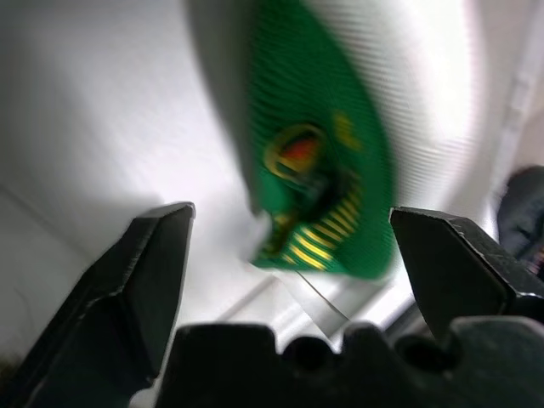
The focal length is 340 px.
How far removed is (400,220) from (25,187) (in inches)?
4.13

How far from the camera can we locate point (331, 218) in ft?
0.491

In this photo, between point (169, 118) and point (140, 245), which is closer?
point (140, 245)

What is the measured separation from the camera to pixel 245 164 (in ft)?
0.425

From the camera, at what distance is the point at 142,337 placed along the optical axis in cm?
6.5

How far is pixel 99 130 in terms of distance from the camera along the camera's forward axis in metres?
0.092

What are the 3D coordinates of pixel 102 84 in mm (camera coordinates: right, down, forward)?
(-43, -31, 88)

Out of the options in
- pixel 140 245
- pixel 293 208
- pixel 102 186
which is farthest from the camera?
pixel 293 208

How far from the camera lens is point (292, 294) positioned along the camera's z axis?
0.176m

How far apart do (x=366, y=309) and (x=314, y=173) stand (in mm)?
77

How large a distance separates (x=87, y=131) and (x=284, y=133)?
0.066 meters

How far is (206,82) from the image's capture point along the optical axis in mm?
104

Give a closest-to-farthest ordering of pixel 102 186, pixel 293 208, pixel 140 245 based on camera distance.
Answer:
pixel 140 245 < pixel 102 186 < pixel 293 208

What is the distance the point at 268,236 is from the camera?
156 mm

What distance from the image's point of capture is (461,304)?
0.071 m

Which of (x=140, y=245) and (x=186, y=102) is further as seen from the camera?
(x=186, y=102)

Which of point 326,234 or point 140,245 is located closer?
point 140,245

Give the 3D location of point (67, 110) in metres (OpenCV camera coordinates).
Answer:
(-0.051, -0.024, 0.085)

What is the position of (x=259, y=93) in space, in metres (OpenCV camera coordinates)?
(-0.003, -0.038, 0.115)

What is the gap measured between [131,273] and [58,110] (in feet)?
0.167

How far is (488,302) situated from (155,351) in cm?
6.7

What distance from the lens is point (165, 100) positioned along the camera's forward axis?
100 mm
